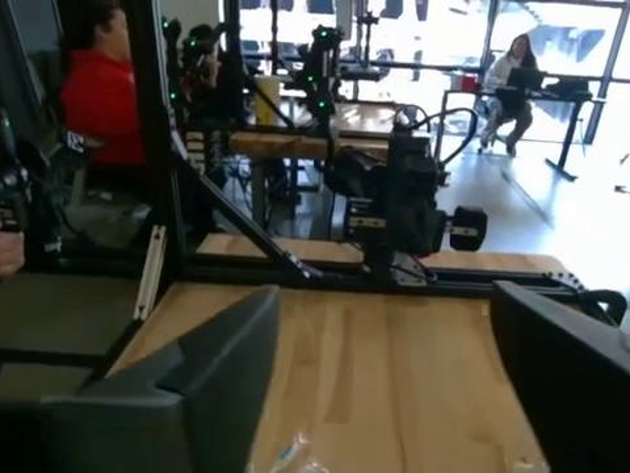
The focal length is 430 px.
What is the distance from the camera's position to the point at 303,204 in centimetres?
285.2

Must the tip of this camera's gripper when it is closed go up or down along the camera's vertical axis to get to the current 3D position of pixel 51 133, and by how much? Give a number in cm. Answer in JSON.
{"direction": "up", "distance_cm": 19.6}

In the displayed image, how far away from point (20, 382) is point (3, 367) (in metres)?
0.045

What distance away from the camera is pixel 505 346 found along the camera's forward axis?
9.5 centimetres

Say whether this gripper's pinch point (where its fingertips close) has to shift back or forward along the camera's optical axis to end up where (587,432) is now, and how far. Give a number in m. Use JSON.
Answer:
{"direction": "back", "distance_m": 0.041}

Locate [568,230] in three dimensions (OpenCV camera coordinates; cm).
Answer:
(176.4, -4.1, 280.1)

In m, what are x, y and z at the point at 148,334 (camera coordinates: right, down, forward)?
(-0.237, 0.141, 0.640)

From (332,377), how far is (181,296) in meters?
0.303

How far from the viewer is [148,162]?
2.215ft

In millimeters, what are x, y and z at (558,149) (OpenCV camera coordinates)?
(2439, -875, 4040)

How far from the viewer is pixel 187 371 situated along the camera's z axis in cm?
6.6

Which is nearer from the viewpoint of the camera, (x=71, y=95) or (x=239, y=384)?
(x=239, y=384)

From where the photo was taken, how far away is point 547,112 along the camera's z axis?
3.927 metres

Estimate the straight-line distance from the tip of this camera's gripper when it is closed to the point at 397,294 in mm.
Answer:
644

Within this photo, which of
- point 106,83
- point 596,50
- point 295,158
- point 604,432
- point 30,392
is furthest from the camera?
point 596,50

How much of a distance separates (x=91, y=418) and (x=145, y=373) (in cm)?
2.2

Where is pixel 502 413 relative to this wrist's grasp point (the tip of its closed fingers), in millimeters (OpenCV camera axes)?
(211, 201, 400)

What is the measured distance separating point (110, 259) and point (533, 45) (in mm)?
4392

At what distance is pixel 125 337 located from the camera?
0.634 meters

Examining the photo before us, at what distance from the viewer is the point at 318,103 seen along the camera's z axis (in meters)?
1.689

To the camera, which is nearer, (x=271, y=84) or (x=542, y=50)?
(x=271, y=84)

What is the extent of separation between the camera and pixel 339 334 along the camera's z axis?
642 millimetres

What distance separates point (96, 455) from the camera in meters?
0.045

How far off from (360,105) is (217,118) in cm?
83.3

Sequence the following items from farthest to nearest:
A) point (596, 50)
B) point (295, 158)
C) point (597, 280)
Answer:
point (596, 50), point (597, 280), point (295, 158)

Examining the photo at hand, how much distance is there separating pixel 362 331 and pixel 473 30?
4.212 meters

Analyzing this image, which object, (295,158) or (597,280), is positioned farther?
(597,280)
